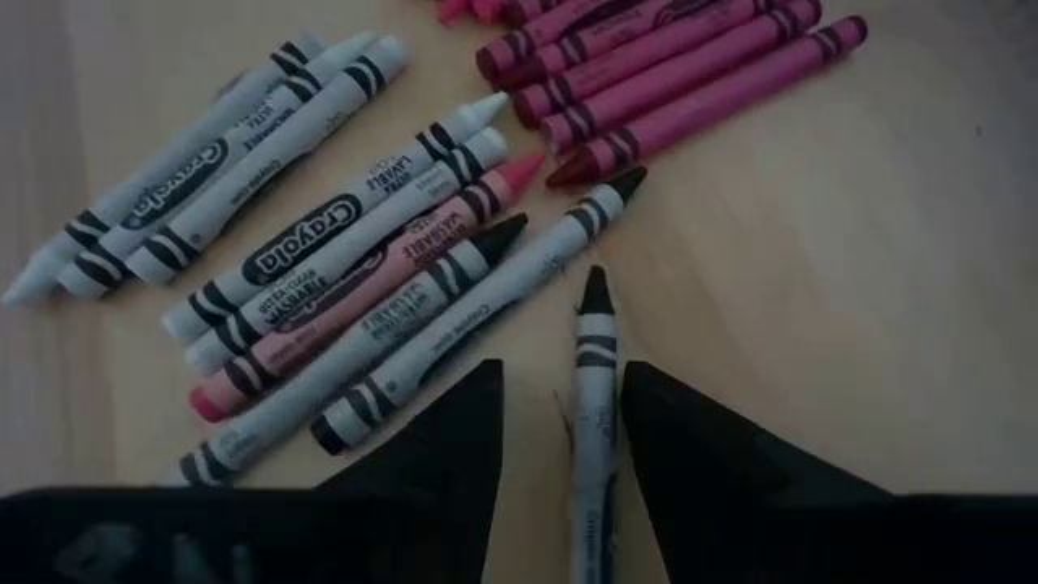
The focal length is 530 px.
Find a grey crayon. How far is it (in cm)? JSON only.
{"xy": [351, 419], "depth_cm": 10.3}
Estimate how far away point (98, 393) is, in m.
0.109
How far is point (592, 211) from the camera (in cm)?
11.6
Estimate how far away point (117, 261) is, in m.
0.114
